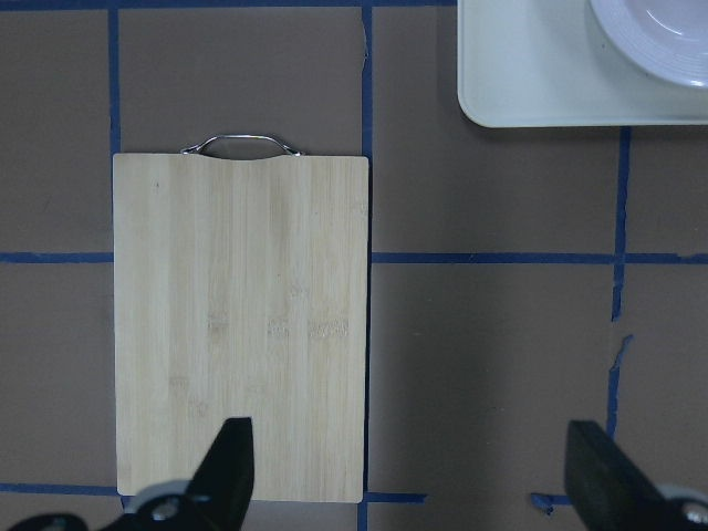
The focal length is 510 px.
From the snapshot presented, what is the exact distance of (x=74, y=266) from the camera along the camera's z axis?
1.648 feet

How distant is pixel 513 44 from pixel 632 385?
13.37 inches

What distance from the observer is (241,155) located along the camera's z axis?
48.7 cm

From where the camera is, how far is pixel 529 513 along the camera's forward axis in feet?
1.651

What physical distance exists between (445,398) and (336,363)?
111 millimetres

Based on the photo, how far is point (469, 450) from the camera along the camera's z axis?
0.501 m

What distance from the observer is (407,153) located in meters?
0.484

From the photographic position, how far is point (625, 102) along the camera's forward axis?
1.549ft

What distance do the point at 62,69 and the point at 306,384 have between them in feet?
1.254

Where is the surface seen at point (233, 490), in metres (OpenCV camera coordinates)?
(-0.030, 0.055, 0.127)

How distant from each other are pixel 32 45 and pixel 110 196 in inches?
6.33

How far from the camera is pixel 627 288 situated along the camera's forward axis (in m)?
0.484

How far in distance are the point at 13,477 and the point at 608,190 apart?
2.144 ft

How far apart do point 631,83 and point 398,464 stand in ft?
1.381

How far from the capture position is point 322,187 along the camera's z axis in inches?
18.97

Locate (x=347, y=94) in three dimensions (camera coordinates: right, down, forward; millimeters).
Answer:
(-8, -163, 482)

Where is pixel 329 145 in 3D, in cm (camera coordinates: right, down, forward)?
(-2.6, -11.6, 48.6)

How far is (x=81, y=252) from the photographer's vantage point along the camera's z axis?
1.644ft
